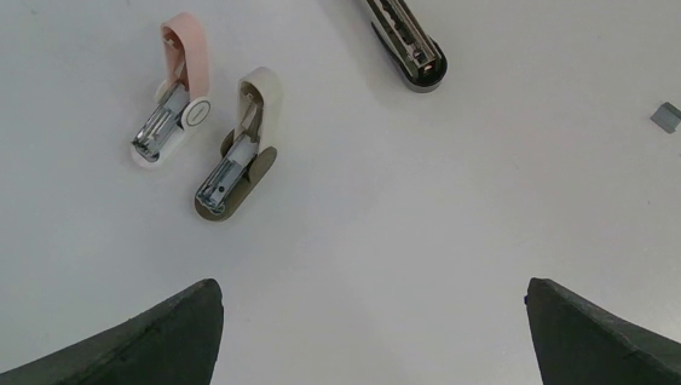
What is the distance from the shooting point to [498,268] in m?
0.329

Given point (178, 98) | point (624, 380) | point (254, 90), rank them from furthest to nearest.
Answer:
point (178, 98) → point (254, 90) → point (624, 380)

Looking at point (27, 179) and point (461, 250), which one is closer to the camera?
point (461, 250)

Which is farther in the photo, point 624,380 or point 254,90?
point 254,90

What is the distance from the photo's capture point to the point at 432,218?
341mm

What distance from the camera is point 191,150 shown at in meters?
0.373

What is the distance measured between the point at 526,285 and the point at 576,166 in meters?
0.085

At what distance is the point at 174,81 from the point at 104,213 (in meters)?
0.105

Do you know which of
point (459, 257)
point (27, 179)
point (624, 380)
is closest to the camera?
point (624, 380)

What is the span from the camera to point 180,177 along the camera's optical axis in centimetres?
37.1

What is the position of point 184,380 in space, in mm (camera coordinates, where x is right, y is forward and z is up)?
(-36, 120, -43)

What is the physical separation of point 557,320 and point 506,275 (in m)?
0.216

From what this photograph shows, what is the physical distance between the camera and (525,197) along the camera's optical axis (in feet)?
1.096

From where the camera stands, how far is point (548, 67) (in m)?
0.347

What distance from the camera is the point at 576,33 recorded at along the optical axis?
34.8 cm

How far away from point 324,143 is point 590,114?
0.585 feet

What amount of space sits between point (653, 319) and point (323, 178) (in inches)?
9.12

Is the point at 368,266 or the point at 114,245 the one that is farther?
the point at 114,245

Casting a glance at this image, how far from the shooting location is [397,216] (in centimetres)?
34.4

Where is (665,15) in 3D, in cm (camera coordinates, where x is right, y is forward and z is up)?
(21.9, 34.1, 11.9)

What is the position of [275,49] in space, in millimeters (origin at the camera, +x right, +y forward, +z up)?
(-45, 377, 99)

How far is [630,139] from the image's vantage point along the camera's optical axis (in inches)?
13.02

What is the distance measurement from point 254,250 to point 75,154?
0.484 ft
